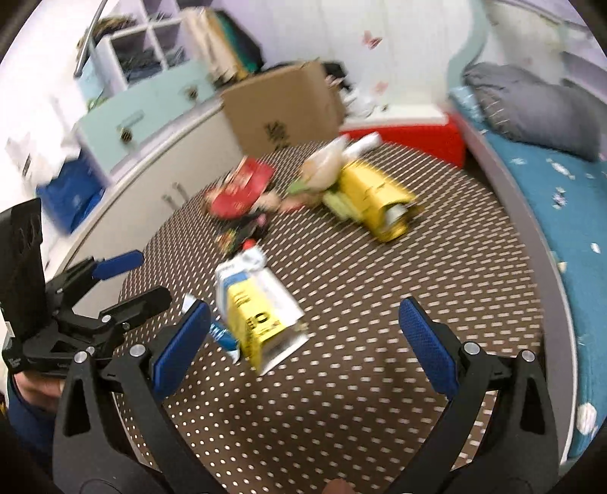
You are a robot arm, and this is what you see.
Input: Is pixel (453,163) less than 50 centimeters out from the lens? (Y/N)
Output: N
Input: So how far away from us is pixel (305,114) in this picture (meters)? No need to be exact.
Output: around 0.95 meters
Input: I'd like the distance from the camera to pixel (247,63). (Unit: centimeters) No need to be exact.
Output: around 101 centimeters
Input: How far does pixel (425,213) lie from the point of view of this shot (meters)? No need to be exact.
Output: around 0.24 meters
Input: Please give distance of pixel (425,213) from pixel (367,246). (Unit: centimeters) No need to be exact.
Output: around 8 centimeters
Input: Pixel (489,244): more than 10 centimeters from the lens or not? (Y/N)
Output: Y
